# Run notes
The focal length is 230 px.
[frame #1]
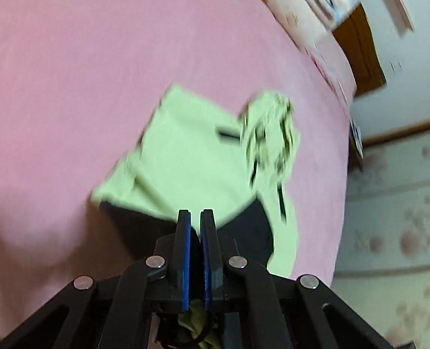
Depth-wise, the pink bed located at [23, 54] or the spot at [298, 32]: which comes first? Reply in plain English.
Closer: the pink bed located at [23, 54]
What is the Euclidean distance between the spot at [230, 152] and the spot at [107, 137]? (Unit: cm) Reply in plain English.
Around 28.5 cm, point to point.
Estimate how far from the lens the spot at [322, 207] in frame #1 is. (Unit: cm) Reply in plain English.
Looks like 94.2 cm.
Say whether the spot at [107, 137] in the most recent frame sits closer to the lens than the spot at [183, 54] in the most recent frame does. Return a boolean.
true
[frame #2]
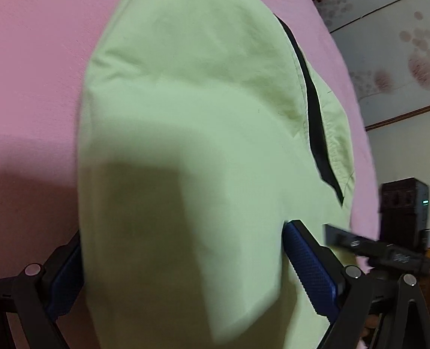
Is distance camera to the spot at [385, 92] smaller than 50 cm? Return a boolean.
false
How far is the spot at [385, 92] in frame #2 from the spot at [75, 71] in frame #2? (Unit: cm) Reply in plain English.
Roughly 139.4 cm.
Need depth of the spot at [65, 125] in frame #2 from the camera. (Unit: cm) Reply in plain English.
12.6 cm or so.
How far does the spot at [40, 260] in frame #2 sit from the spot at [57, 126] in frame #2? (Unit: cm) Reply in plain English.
It's about 8.5 cm.
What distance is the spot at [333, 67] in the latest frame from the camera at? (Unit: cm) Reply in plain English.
I'd estimate 59.6 cm.
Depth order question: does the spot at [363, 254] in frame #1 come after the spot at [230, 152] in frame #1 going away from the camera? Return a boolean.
true
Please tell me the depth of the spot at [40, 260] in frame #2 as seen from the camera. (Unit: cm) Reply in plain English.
It's 9.8 cm away.
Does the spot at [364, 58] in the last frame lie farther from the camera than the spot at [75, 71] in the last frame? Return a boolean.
true
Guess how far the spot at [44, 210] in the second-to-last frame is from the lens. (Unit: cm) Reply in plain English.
26.4 cm, roughly.
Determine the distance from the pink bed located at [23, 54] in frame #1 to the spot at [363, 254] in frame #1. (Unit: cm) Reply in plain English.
193.7 cm
